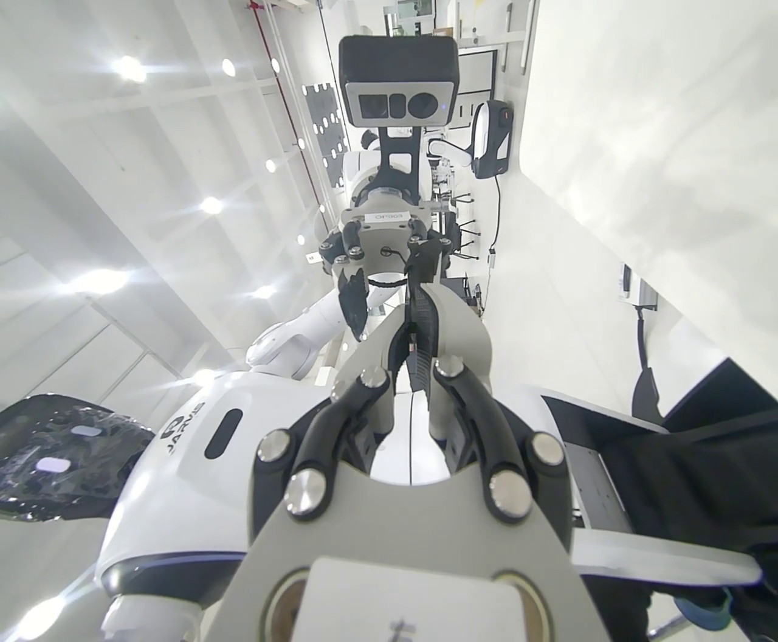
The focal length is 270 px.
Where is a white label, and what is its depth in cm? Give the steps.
Position in the image: (349, 600)
Opposite edges: (303, 599), (520, 599)
Apparent span = 520 - 303 = 217 px
True span ~ 3.7 cm
Depth = focal length * true span / apparent span = 270 * 3.7 / 217 = 4.6 cm
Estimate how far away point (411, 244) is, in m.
0.20
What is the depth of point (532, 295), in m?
2.34
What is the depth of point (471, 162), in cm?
288.0
